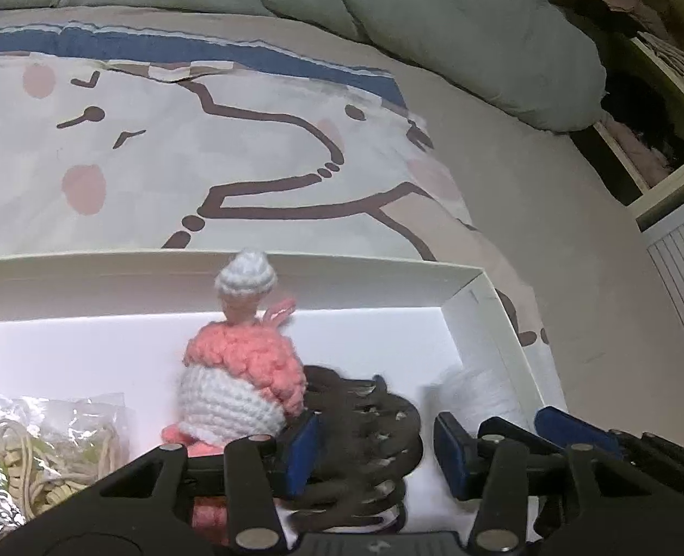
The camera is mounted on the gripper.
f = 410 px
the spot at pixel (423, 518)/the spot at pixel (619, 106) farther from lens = The spot at pixel (619, 106).
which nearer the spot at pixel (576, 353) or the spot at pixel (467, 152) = The spot at pixel (576, 353).
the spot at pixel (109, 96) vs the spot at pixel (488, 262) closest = The spot at pixel (109, 96).
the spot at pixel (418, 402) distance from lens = 9.5 in.
